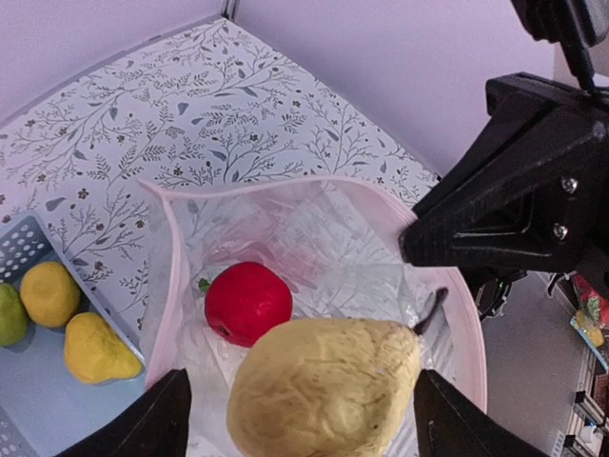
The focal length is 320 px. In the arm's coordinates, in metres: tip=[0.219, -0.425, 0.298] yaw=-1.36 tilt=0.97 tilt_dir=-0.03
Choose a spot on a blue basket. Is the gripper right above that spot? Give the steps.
Blue basket: pixel (49, 409)
Spot straight below the gripper: (302, 388)
Gap right in the image ≈ -0.205 m
Gap up in the image ≈ -0.068 m
Image right, in the arm's axes = (cos(yaw), sin(yaw)) = (cos(-1.36), sin(-1.36)) = (0.209, -0.978)
Image up, in the arm's axes = (-sin(yaw), cos(yaw)) = (0.978, 0.209)
Move = gap right × image right + gap up × image up = -0.205 × (0.209, -0.978) + (-0.068) × (0.978, 0.209) = (-0.109, 0.186) m
Goal = tip + move = (0.219, -0.425) + (-0.109, 0.186) = (0.110, -0.239) m
Distance to move = √((-0.109)² + 0.186²) = 0.216 m
Lined up (within 0.02 m)? 0.216 ≥ 0.02, so no
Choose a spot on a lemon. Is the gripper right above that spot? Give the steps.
Lemon: pixel (96, 356)
Spot straight below the gripper: (302, 388)
Gap right in the image ≈ -0.132 m
Gap up in the image ≈ 0.008 m
Image right, in the arm's axes = (cos(yaw), sin(yaw)) = (cos(-1.36), sin(-1.36)) = (0.209, -0.978)
Image up, in the arm's axes = (-sin(yaw), cos(yaw)) = (0.978, 0.209)
Move = gap right × image right + gap up × image up = -0.132 × (0.209, -0.978) + 0.008 × (0.978, 0.209) = (-0.020, 0.131) m
Goal = tip + move = (0.219, -0.425) + (-0.020, 0.131) = (0.199, -0.294) m
Distance to move = √((-0.020)² + 0.131²) = 0.133 m
Lined up (within 0.02 m)? 0.133 ≥ 0.02, so no
